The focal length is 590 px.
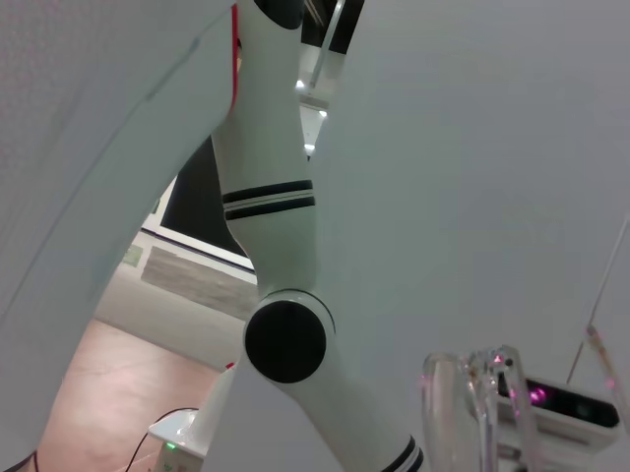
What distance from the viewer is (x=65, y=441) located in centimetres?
209.3

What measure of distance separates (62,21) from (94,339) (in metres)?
3.103

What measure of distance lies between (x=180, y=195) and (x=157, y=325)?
1.630 m

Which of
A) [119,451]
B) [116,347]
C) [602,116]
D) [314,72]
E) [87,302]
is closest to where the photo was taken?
[87,302]

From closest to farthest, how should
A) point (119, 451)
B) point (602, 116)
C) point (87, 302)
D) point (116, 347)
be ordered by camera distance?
point (87, 302), point (602, 116), point (119, 451), point (116, 347)

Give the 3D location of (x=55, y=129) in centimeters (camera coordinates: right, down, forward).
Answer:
(-10.1, -4.2, 22.9)

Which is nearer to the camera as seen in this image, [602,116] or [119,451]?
[602,116]

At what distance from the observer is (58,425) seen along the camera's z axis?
217.5cm

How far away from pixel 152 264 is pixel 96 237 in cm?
457.0

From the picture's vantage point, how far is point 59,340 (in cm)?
28.7

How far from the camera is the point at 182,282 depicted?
471.3cm

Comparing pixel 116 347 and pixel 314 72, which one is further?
pixel 314 72

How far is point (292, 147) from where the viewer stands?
0.440 m

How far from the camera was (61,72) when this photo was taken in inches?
8.71

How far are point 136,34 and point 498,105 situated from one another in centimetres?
56.8

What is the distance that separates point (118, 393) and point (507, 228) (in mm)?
2271

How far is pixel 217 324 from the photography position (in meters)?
4.055

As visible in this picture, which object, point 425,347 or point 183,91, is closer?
point 183,91

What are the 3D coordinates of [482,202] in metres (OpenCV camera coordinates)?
(0.195, -0.044, 0.724)

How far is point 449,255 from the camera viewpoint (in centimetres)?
72.6

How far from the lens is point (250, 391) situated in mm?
772

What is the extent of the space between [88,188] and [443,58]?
1.936 feet

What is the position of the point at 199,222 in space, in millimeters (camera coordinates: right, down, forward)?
(-1003, -131, 4881)
